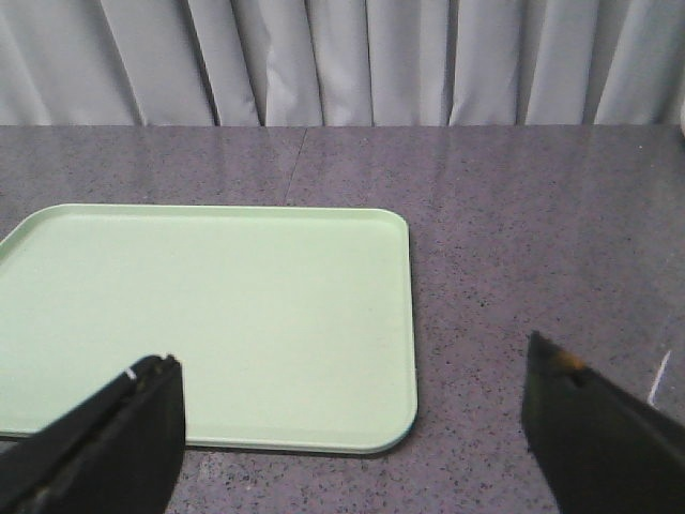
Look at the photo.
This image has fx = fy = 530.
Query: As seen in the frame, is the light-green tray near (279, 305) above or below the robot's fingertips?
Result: The light-green tray near (279, 305) appears above the robot's fingertips in the frame.
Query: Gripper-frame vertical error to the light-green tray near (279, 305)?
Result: Move the gripper 4.8 in down.
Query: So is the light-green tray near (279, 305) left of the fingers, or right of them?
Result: I'm going with left.
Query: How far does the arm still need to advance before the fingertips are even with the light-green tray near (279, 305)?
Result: Approx. 11.0 in.
